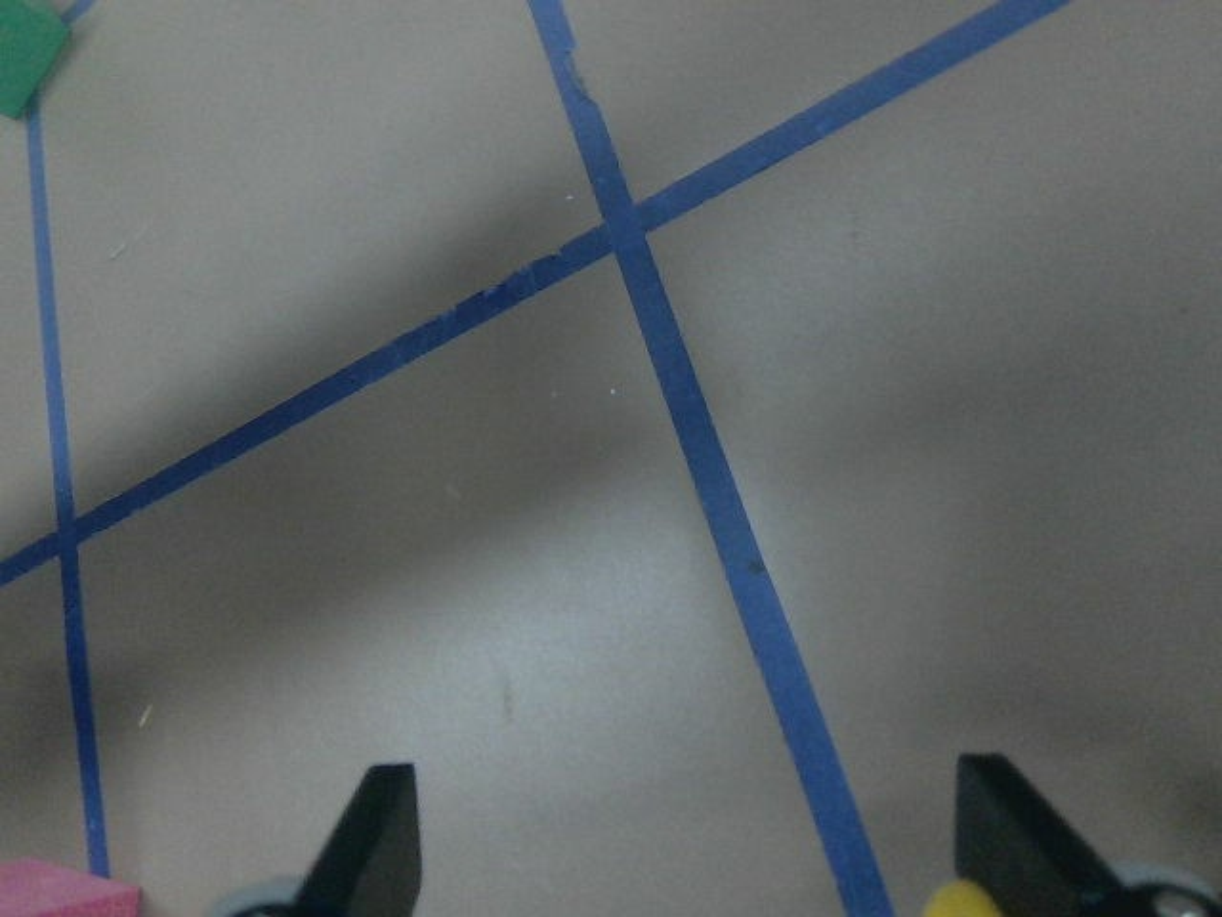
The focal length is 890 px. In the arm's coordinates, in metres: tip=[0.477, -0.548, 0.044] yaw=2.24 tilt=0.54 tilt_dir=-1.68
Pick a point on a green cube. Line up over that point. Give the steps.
Green cube: at (31, 29)
Spot straight below the gripper: (754, 763)
Error right in the picture ≈ -0.293 m
Error up in the picture ≈ 0.298 m
Picture right, in the arm's axes = (cos(yaw), sin(yaw)) = (cos(2.24), sin(2.24)) = (-0.620, 0.784)
Picture up, in the arm's axes = (-sin(yaw), cos(yaw)) = (-0.784, -0.620)
Move = error right · picture right + error up · picture up = -0.293 · (-0.620, 0.784) + 0.298 · (-0.784, -0.620) = (-0.052, -0.414) m
Target = tip + move = (0.477, -0.548) + (-0.052, -0.414) = (0.425, -0.962) m
Distance to move = √((-0.052)² + (-0.414)²) = 0.417 m
Lined up to begin with (within 0.02 m)? 0.417 ≥ 0.02, so no
